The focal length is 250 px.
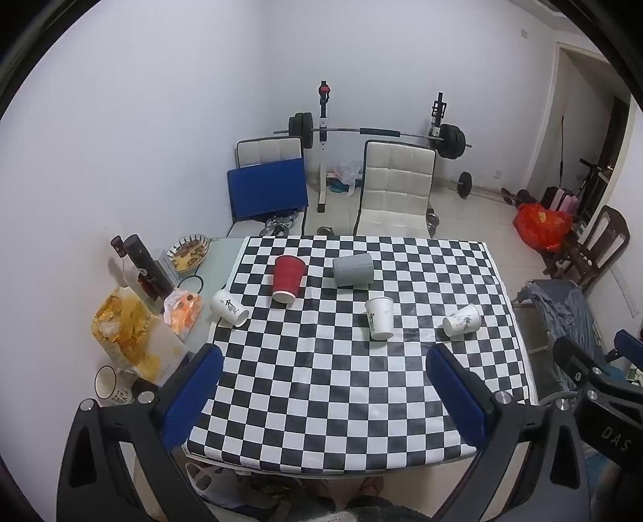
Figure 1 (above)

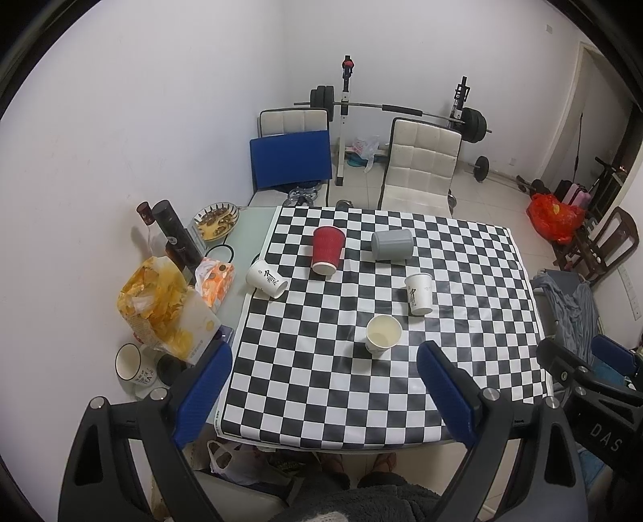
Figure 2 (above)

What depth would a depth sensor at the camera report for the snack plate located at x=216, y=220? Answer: 80.8 cm
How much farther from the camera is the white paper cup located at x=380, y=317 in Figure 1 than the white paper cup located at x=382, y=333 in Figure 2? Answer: 8.1 cm
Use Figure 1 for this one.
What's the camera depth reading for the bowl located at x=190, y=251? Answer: 82.3 cm
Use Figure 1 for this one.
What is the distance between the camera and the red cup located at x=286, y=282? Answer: 66.0 cm
